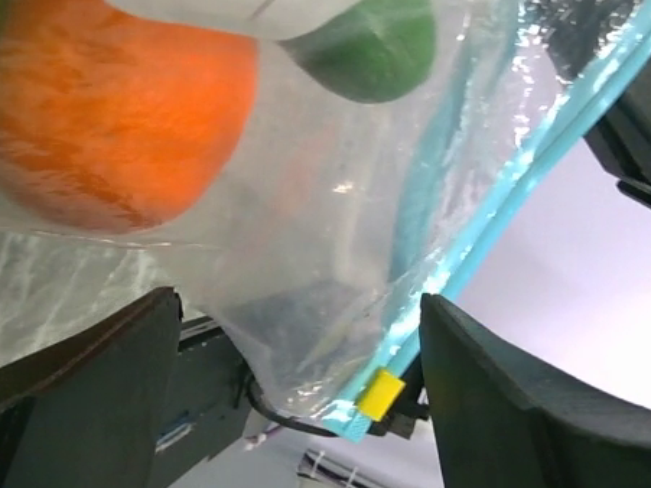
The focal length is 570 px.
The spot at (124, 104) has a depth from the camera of 4.3 in.
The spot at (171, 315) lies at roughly 5.5 in from the camera.
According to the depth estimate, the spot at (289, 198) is 6.0 in from the camera.
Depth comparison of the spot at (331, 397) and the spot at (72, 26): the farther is the spot at (331, 397).
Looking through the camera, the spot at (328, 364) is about 6.3 in away.
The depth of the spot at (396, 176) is 6.0 in.
